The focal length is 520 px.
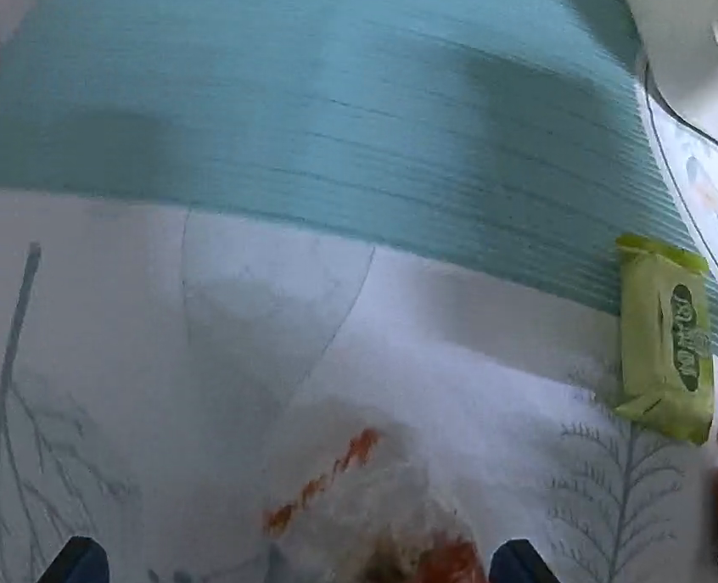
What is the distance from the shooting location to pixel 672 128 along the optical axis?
0.189 metres

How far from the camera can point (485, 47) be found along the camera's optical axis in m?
0.179

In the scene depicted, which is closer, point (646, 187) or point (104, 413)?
point (104, 413)

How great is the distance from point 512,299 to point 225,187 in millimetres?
86

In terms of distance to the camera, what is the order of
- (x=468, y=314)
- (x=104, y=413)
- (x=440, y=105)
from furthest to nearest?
(x=440, y=105) > (x=468, y=314) > (x=104, y=413)

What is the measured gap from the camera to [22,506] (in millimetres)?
106

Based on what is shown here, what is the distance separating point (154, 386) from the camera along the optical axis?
122mm

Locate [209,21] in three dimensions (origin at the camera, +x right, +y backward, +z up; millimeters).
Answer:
(-48, -162, 98)

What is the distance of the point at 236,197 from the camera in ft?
0.465

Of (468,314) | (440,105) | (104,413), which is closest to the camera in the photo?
(104,413)

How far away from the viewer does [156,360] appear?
124 millimetres

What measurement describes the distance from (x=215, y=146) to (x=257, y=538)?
0.109 m

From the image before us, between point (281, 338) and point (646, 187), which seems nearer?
point (281, 338)

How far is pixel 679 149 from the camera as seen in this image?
0.185 m

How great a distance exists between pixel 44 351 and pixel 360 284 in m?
0.086

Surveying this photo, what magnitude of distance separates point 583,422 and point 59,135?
0.588ft

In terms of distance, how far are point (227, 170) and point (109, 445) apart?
8.2 centimetres

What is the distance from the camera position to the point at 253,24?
0.539 feet

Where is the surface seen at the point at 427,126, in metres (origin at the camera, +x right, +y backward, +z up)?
(0.022, -0.160, 0.053)

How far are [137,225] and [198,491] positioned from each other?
7.4cm

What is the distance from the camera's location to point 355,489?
0.403ft

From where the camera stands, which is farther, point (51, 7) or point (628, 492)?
point (51, 7)

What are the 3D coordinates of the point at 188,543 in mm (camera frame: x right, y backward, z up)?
(-41, -112, -61)
